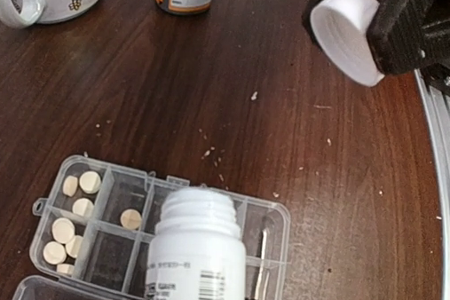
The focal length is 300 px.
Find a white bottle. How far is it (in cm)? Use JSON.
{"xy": [194, 291], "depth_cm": 7.6}
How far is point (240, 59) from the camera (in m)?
0.23
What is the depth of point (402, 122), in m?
0.22
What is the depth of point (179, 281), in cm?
7.8
